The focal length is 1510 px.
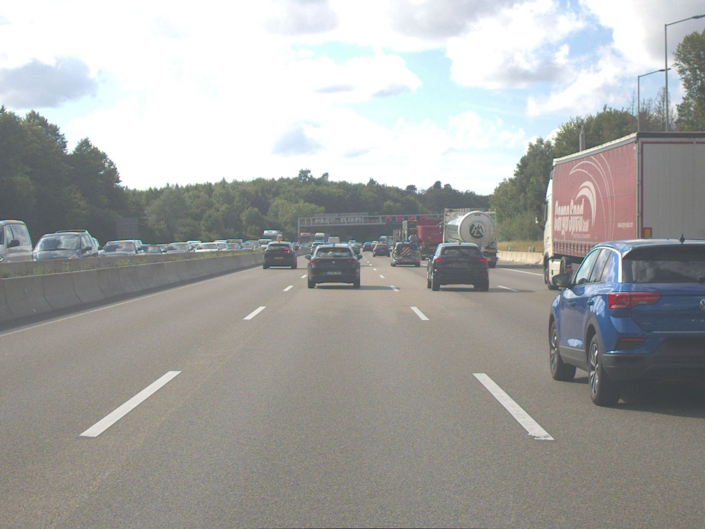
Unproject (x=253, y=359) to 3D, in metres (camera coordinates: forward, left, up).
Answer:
(19.39, 1.27, -1.21)

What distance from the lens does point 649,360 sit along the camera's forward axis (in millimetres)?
12063

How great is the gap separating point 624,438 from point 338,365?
7.07 meters

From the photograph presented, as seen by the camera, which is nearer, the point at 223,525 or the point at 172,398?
the point at 223,525

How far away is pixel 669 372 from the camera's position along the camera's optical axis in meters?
12.0

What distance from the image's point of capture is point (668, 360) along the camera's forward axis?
12058 mm

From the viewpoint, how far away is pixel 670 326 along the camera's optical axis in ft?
39.8

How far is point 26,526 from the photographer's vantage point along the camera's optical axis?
8073mm

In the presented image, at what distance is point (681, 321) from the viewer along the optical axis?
1207 cm

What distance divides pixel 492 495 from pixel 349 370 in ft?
28.9

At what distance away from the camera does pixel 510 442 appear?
11.5 meters

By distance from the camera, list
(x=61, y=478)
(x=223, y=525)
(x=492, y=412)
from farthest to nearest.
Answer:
(x=492, y=412) > (x=61, y=478) > (x=223, y=525)

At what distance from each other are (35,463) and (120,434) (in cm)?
165

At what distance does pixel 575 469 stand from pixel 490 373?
23.9ft

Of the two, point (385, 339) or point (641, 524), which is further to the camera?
point (385, 339)

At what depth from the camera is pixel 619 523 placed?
8.17m

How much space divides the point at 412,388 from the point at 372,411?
222 centimetres

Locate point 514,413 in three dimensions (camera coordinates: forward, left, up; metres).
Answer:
(13.43, -1.45, -1.32)

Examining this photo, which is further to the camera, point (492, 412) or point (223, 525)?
point (492, 412)

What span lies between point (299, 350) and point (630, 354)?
355 inches

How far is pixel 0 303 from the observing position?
26947 mm

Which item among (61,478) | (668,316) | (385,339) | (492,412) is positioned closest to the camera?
(61,478)

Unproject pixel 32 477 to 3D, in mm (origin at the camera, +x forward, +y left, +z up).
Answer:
(9771, 2066, -1364)
